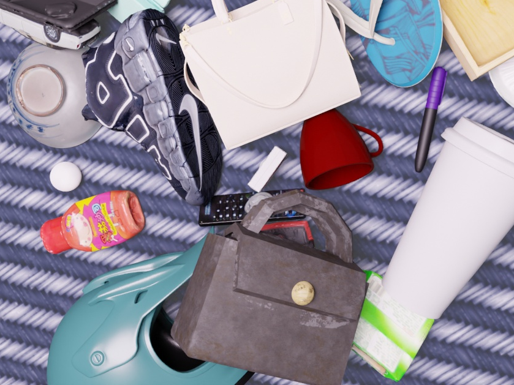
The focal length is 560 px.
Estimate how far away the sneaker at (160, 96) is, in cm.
70.6
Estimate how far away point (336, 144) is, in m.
0.652
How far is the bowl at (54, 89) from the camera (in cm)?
74.4
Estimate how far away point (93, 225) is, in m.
0.733
